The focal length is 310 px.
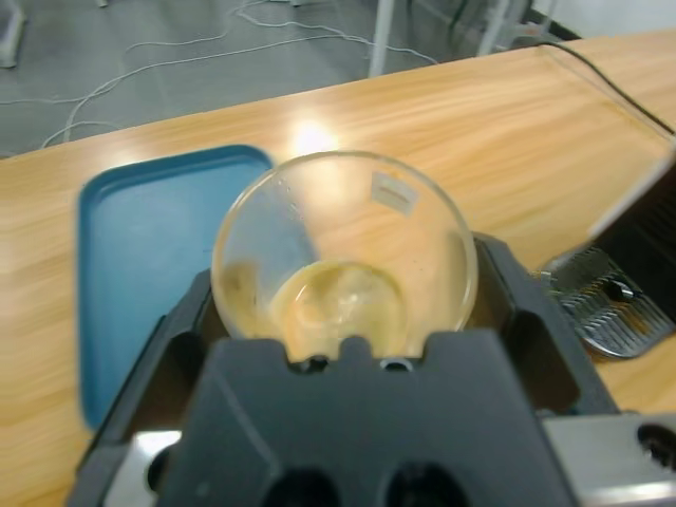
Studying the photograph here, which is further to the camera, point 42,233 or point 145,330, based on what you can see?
point 42,233

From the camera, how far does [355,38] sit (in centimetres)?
205.5

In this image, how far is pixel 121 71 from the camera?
1.74 metres

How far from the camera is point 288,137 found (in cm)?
33.2

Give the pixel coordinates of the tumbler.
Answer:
[343,226]

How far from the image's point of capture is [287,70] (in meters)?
1.81

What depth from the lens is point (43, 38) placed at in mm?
1920

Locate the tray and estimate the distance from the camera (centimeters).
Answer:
(149, 243), 25.4 centimeters

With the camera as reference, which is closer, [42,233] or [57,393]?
[57,393]

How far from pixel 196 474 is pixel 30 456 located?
227mm

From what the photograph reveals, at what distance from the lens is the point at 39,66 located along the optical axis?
1746 millimetres

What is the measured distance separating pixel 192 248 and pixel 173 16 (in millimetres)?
2772

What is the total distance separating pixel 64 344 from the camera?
0.21 meters

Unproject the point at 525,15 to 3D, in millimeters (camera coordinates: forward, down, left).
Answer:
(2010, -1695, -1182)

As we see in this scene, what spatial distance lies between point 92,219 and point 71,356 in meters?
0.12

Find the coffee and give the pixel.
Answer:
(338, 306)

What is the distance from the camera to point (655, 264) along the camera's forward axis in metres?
0.22

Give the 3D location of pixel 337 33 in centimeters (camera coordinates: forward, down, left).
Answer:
(208.9, -161.0, 5.2)

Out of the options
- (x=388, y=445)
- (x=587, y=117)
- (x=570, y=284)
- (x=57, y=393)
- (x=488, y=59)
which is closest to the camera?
(x=388, y=445)

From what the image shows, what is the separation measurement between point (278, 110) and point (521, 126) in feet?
0.93
